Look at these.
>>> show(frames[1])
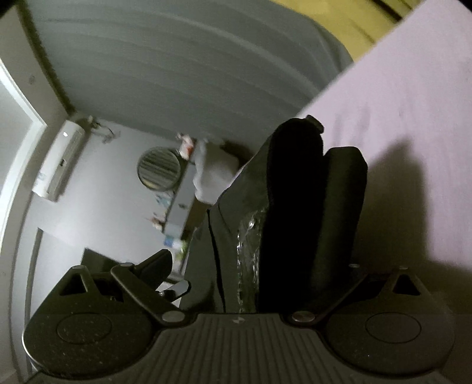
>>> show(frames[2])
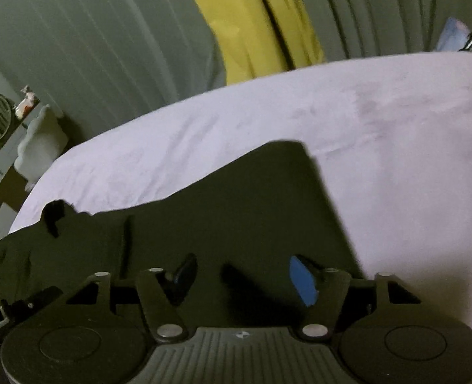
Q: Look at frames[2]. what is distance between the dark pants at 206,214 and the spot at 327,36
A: 93.6 centimetres
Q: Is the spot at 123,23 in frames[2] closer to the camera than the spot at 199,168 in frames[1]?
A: yes
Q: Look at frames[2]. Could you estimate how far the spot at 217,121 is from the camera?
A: 37.5 centimetres
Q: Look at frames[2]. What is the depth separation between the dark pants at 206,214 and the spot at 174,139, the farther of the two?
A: 18.6 centimetres
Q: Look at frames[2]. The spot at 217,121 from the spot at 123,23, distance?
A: 94.3 centimetres
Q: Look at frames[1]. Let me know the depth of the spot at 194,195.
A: 182.3 centimetres
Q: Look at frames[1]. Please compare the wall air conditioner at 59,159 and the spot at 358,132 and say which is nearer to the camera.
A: the spot at 358,132
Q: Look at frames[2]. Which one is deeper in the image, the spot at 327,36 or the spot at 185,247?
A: the spot at 327,36
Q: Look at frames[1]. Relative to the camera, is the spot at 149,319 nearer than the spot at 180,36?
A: yes
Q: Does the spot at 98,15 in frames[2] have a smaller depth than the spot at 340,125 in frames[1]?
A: no
